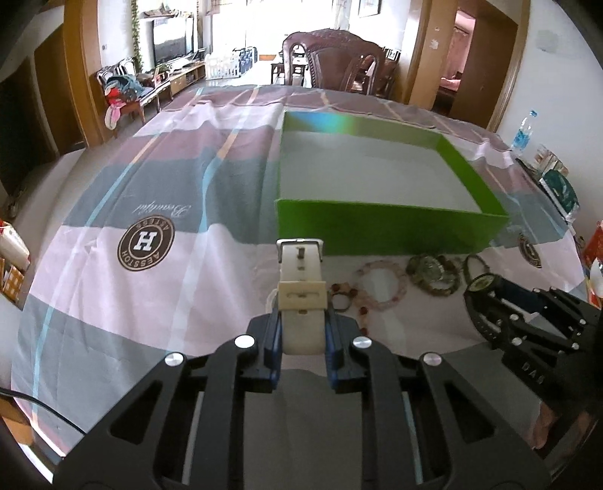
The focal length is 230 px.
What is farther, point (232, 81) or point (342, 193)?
point (232, 81)

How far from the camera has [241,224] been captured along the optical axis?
0.826 feet

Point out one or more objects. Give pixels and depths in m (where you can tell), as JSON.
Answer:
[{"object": "carved wooden chair", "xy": [335, 60], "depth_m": 0.770}, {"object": "water bottle", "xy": [522, 132]}, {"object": "white watch", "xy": [300, 279], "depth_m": 0.107}]

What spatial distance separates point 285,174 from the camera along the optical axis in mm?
312

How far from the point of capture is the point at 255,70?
3.93m

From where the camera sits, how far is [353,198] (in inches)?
11.34

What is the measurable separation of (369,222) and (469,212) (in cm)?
11.0

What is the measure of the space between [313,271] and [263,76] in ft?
15.14

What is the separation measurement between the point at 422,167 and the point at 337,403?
1.266ft

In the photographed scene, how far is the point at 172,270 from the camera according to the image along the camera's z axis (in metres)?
0.21

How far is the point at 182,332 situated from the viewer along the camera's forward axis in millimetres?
170

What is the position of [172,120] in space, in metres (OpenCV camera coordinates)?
(-0.314, -0.287, 0.443)

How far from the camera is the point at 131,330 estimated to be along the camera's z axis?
0.16m

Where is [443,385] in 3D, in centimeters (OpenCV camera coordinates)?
(4.0, 4.1, 4.6)

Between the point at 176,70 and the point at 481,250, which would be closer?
the point at 481,250

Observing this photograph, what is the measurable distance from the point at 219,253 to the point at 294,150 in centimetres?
21.8

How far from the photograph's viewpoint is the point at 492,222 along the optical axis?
0.653ft

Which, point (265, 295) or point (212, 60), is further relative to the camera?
point (212, 60)
